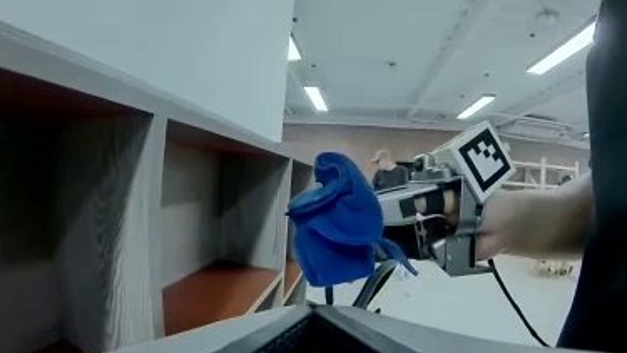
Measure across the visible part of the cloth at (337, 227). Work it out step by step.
Real span ≈ 9.3 cm
Opposite edges: (295, 249), (380, 206)
Span in pixels = √((380 − 295)² + (249 − 206)²) = 95 px
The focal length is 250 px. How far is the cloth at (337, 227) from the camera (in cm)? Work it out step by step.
Distance from the camera = focal length × real span ÷ span in pixels = 250 × 9.3 ÷ 95 = 24.5 cm
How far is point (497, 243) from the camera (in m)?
0.246
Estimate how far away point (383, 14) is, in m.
2.150
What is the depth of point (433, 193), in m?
0.246
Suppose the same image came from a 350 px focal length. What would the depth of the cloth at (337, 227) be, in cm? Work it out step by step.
Distance from the camera = focal length × real span ÷ span in pixels = 350 × 9.3 ÷ 95 = 34.3 cm
